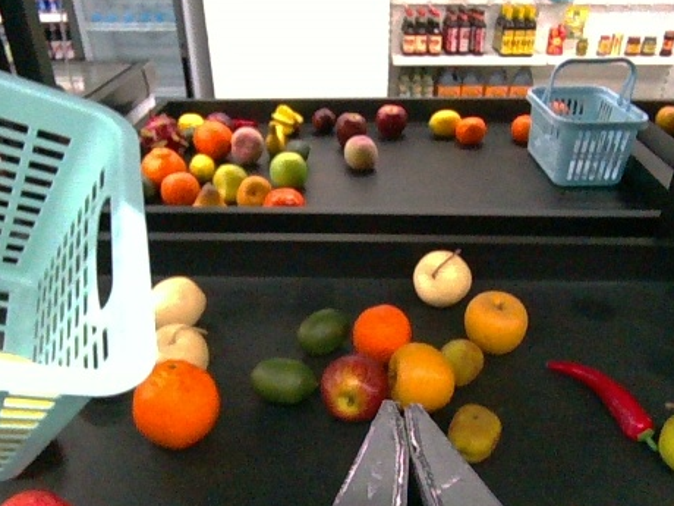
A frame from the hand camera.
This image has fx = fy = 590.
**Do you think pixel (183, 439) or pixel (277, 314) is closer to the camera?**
I'd say pixel (183, 439).

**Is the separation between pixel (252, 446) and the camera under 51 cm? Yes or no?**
No

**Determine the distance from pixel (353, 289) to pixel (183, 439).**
Around 39.3 cm.

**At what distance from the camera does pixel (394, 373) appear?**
68.4 cm from the camera.

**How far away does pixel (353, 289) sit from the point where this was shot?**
About 93.9 cm.

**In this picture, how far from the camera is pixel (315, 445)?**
It's about 65.4 cm away.

